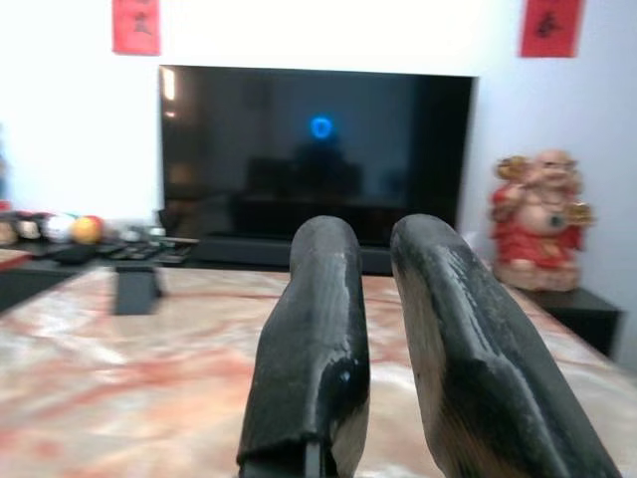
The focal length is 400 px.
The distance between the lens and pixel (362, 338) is 61 mm.
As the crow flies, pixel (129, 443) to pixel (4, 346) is 284 mm.
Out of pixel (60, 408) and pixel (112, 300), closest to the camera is pixel (60, 408).
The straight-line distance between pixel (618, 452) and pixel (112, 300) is 647 mm.
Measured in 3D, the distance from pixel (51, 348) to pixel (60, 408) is 144 mm.
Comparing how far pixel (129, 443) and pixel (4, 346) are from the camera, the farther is pixel (4, 346).
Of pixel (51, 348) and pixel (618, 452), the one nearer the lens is pixel (618, 452).
